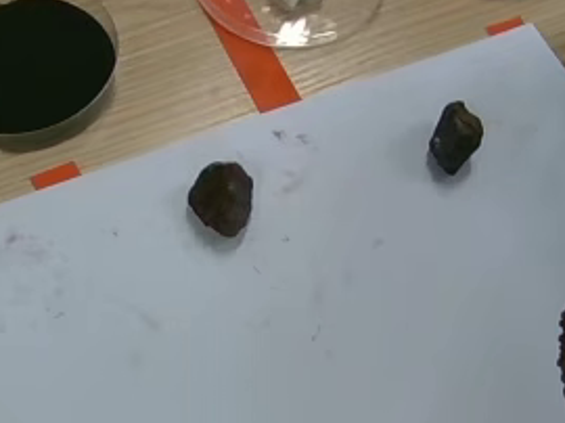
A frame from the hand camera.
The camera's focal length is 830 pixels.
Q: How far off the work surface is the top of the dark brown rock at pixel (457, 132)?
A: About 22 mm
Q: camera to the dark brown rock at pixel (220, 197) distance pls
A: About 320 mm
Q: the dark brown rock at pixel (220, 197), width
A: About 24 mm
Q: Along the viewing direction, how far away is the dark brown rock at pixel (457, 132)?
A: About 330 mm
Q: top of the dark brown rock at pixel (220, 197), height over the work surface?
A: About 21 mm
